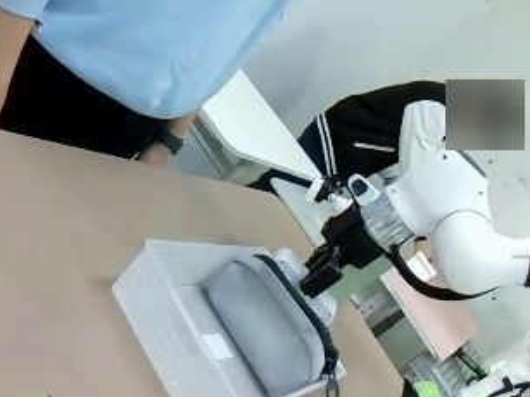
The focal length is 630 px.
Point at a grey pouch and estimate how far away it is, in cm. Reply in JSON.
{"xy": [282, 339], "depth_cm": 75.7}
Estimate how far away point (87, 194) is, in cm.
77.0
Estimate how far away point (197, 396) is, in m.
0.600
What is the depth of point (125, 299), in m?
0.664
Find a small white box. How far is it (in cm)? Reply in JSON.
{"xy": [206, 377], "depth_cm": 59.5}
